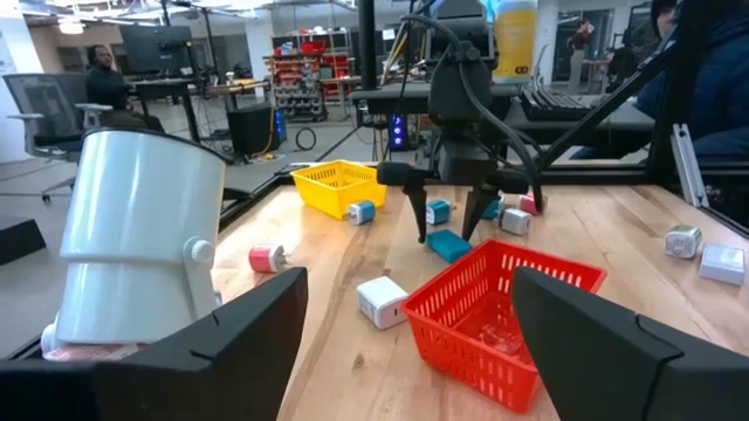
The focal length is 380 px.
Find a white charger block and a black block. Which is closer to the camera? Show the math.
White charger block: at (380, 294), depth ≈ 36.4 cm
Black block: at (21, 240), depth ≈ 248.2 cm
Comparison: 36.4 < 248.2
Answer: white charger block
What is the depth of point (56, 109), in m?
3.391
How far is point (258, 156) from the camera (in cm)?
445.4
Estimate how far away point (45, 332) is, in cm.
29.8
